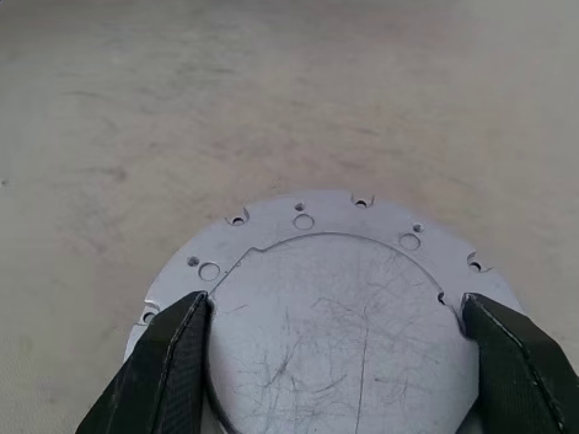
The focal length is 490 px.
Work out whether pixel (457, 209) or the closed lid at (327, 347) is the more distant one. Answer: Pixel (457, 209)
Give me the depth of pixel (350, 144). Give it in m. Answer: 0.185 m
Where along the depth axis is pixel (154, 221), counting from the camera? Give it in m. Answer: 0.159 m
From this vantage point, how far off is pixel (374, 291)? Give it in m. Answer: 0.105 m
